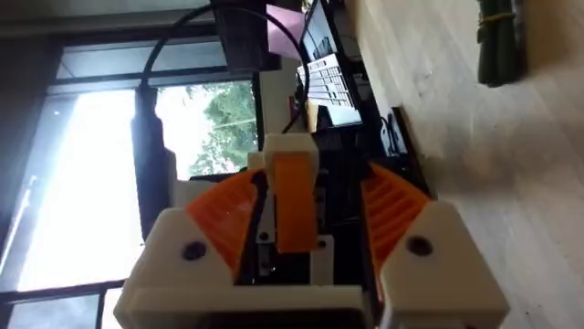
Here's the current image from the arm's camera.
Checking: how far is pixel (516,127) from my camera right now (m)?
0.25
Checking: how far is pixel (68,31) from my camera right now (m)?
3.41
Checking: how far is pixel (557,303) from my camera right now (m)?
0.23
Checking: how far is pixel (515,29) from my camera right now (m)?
0.24
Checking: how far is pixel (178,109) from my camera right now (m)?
3.71
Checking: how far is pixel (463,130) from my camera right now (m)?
0.32
